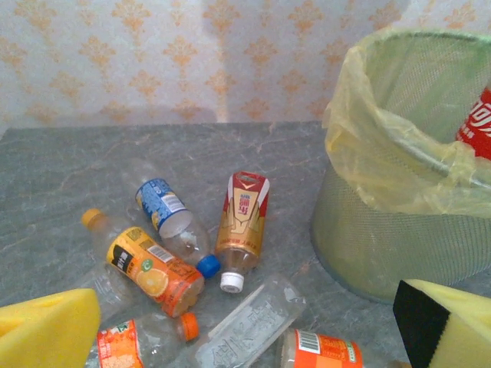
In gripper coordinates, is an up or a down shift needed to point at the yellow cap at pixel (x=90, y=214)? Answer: Down
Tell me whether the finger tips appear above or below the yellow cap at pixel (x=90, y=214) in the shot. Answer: Below
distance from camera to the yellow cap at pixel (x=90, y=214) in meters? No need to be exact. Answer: About 0.44m
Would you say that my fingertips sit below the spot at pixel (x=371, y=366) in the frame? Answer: No
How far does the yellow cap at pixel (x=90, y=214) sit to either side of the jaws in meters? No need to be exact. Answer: Left 0.23m
